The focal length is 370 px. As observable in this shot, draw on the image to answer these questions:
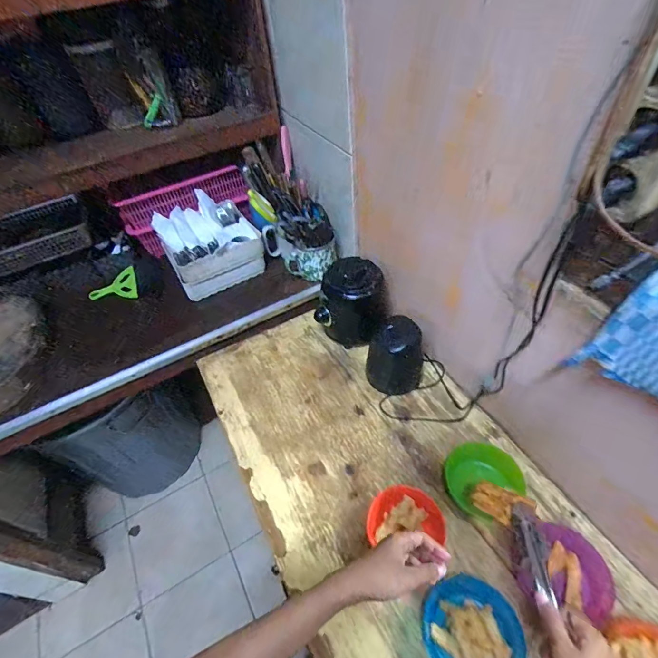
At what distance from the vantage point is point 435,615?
49.8 cm

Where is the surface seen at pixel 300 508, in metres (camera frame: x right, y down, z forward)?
(-0.047, 0.296, 0.613)

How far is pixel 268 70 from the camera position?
2.803 feet

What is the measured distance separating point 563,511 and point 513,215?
1.510ft

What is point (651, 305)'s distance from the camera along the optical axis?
358 mm

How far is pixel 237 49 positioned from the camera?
83.7 centimetres

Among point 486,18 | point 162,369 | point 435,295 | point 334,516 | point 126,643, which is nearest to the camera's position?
point 486,18

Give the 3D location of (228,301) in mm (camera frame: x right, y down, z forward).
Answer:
(-269, -74, 1002)

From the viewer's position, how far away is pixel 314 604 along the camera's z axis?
0.374 meters

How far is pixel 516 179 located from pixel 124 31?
0.810 metres

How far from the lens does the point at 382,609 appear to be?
51.2 centimetres

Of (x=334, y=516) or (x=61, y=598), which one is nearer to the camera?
(x=334, y=516)

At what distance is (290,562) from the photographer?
558 mm

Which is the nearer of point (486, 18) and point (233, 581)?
point (486, 18)

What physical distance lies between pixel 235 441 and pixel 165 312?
0.499 metres

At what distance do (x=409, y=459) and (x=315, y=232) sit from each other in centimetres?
51.0

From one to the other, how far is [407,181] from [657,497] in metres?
0.553

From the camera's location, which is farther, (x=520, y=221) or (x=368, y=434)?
(x=368, y=434)

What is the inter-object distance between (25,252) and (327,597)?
95.7cm

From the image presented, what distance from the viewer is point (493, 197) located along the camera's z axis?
474 millimetres

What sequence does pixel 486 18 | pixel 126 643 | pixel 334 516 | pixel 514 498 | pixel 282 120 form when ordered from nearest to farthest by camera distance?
pixel 486 18 → pixel 514 498 → pixel 334 516 → pixel 282 120 → pixel 126 643

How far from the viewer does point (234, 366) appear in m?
0.813

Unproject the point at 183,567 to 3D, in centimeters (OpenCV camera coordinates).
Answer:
(-48.8, 80.1, 124.8)
